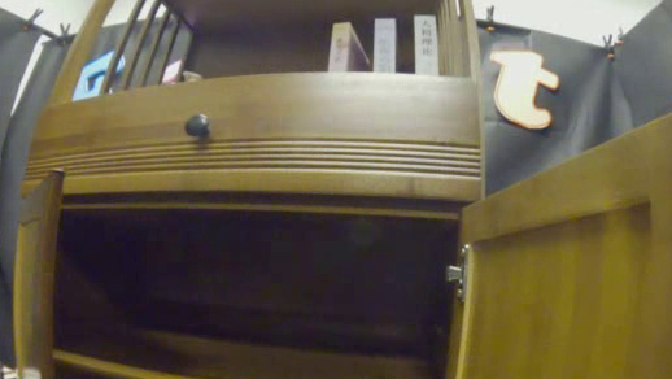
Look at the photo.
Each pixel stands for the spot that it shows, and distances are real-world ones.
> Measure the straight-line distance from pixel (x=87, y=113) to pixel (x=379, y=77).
Roughly 14.2 inches.
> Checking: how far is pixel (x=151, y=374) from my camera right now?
Roughly 16.1 inches.
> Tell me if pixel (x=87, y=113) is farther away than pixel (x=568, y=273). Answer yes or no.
Yes.
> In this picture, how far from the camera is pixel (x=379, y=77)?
Estimated at 17.1 inches.
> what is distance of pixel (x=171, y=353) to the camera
Depth: 20.5 inches.
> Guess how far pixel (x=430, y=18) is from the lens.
Pixel (x=430, y=18) sits about 29.0 inches away.
